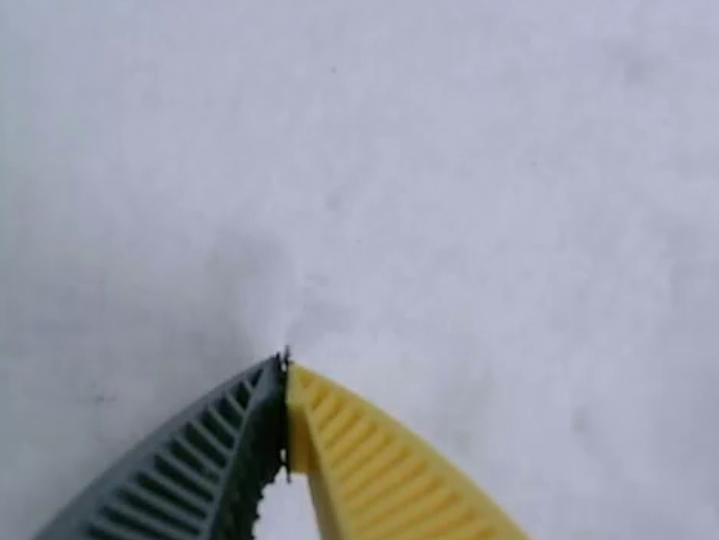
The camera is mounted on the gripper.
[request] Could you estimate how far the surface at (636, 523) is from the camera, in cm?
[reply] 15
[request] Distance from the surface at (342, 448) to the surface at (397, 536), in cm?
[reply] 2
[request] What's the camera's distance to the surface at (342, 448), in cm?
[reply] 11
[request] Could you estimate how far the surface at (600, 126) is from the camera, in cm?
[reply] 15
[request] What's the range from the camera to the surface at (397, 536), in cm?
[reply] 9
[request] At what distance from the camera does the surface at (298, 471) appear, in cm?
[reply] 12
